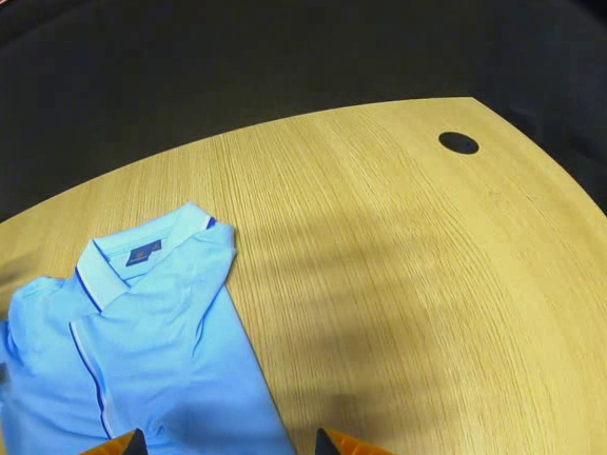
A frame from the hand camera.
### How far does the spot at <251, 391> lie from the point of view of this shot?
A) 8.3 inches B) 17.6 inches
A) 8.3 inches

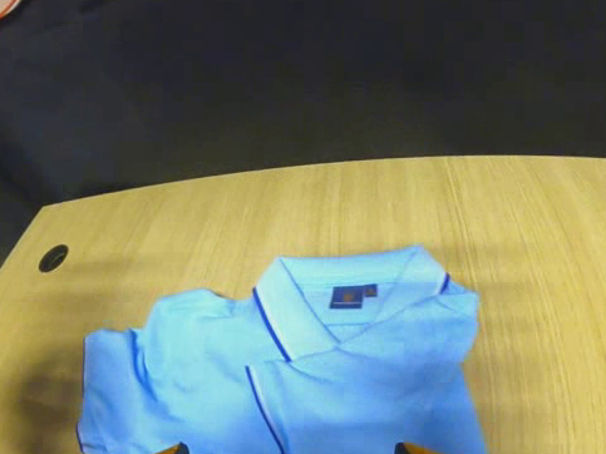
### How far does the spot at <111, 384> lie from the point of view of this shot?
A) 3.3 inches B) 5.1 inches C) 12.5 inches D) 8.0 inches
C) 12.5 inches

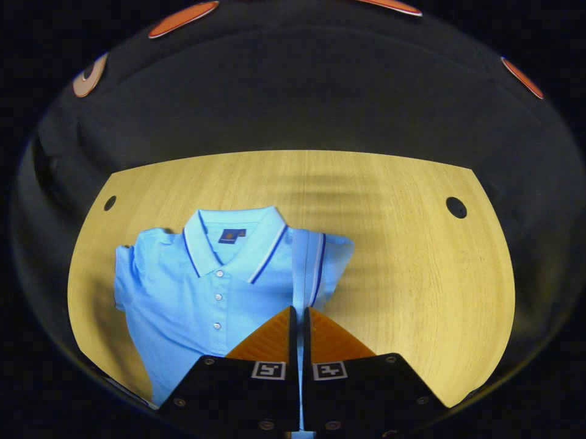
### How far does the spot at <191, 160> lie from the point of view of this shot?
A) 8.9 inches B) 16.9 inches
B) 16.9 inches

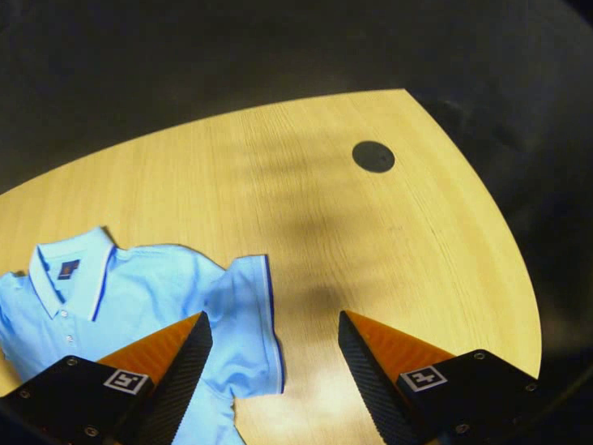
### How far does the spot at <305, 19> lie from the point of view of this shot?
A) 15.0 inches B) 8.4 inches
B) 8.4 inches

